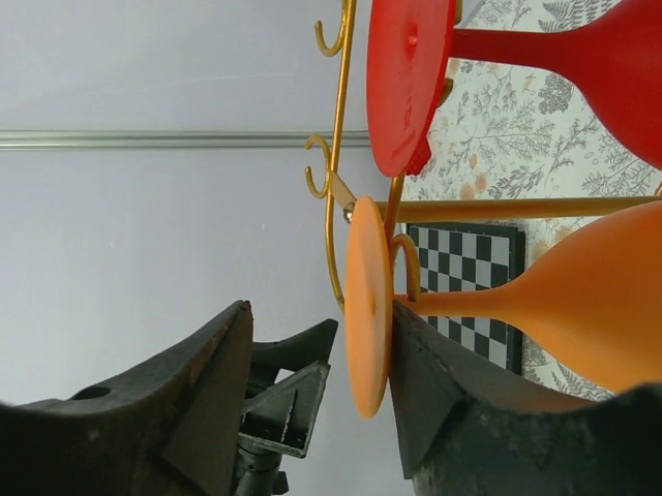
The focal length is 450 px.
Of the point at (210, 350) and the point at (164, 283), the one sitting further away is the point at (164, 283).
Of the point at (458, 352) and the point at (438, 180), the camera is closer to the point at (458, 352).
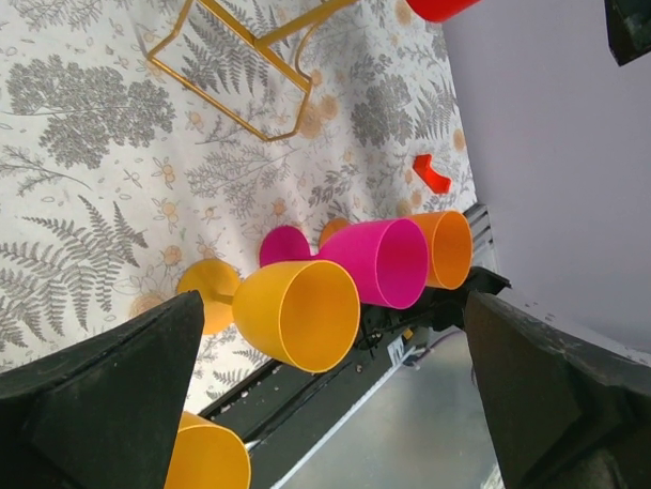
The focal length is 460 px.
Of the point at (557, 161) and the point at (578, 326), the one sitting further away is the point at (557, 161).
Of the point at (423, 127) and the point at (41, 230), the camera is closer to the point at (41, 230).
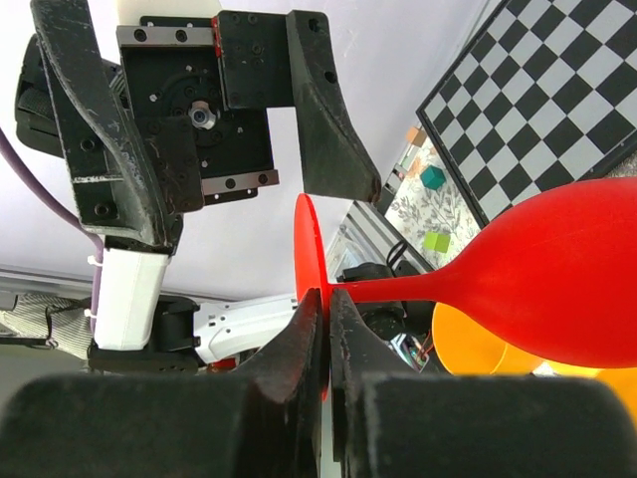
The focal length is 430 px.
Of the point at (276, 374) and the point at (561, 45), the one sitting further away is the point at (561, 45).
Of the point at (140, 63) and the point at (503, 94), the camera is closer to the point at (140, 63).
